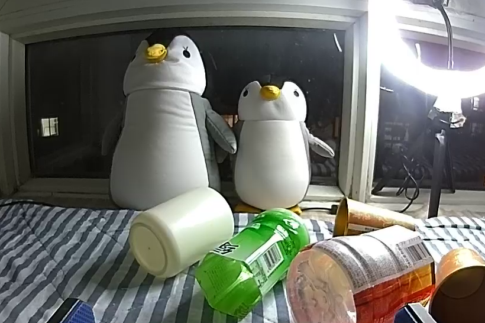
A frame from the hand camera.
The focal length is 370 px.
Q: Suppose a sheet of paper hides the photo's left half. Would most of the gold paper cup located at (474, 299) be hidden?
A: no
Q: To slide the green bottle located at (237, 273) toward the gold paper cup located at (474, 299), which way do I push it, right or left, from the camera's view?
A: right
